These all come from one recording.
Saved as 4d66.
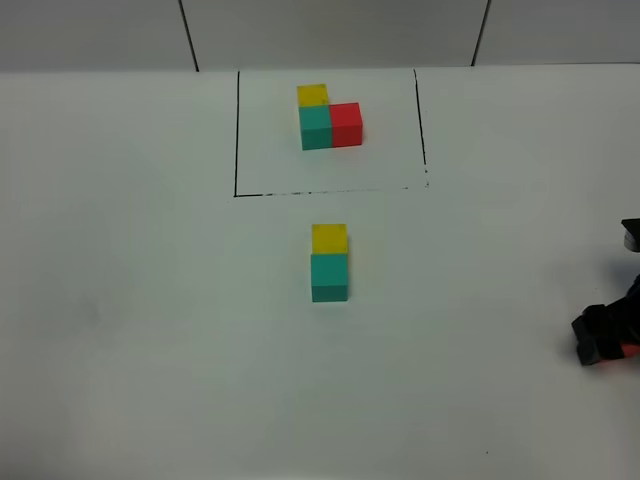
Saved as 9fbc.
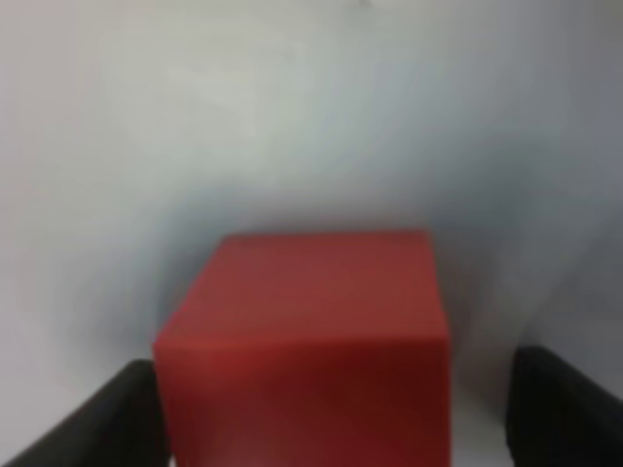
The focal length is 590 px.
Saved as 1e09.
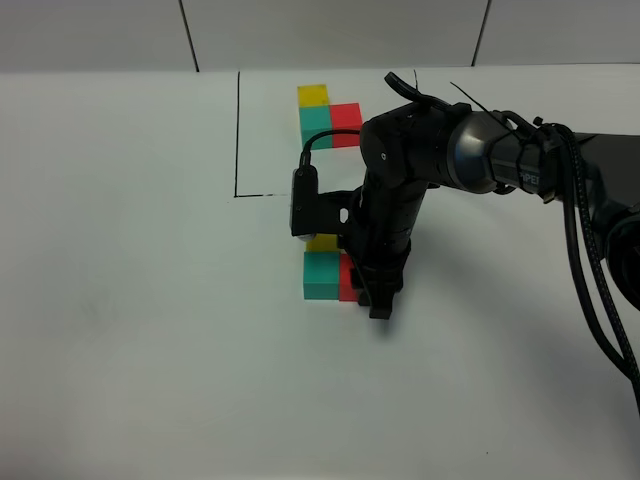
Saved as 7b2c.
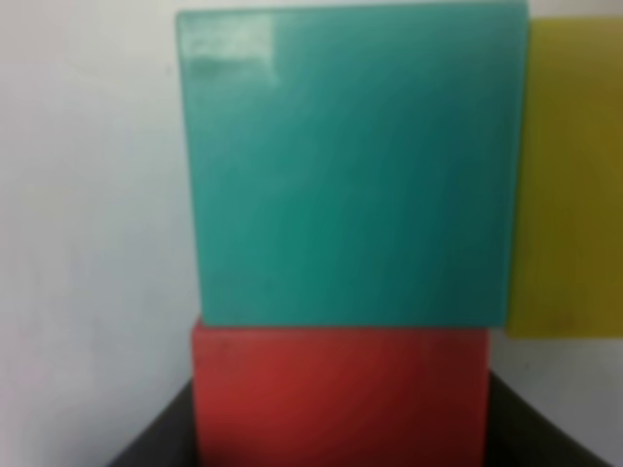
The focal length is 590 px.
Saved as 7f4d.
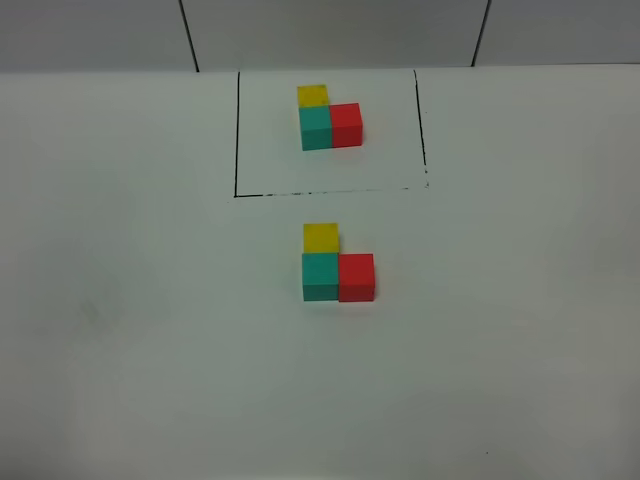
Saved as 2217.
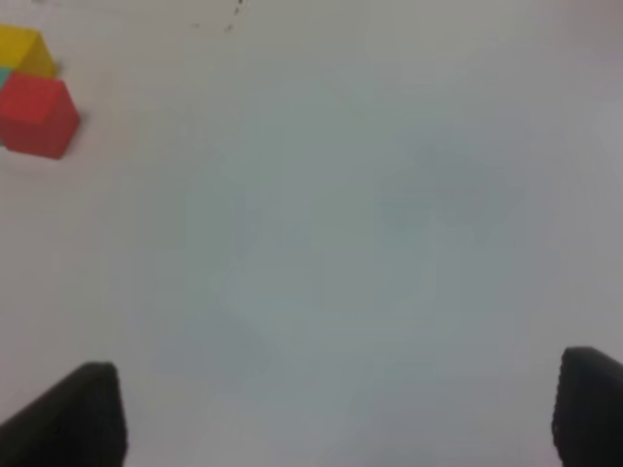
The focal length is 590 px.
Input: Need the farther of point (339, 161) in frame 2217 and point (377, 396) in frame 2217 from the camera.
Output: point (339, 161) in frame 2217
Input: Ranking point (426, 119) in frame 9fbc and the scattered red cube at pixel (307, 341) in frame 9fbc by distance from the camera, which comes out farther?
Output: point (426, 119) in frame 9fbc
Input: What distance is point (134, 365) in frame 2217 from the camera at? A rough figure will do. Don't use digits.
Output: two hundred eighty-eight millimetres
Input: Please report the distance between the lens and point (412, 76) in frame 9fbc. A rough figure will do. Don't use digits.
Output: one hundred four millimetres
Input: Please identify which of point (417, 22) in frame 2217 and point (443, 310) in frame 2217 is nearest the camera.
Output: point (443, 310) in frame 2217
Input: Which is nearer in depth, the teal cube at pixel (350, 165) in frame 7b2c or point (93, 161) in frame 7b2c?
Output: the teal cube at pixel (350, 165) in frame 7b2c
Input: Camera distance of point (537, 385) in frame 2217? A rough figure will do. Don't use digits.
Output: two hundred ninety-eight millimetres
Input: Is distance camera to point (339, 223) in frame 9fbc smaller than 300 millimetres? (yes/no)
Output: yes
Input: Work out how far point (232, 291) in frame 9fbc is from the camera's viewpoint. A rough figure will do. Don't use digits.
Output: ninety millimetres
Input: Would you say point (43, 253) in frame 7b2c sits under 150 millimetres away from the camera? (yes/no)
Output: yes
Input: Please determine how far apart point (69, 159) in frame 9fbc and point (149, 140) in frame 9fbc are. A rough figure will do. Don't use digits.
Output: sixteen millimetres
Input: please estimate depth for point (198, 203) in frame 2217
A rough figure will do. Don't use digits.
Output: three hundred forty millimetres
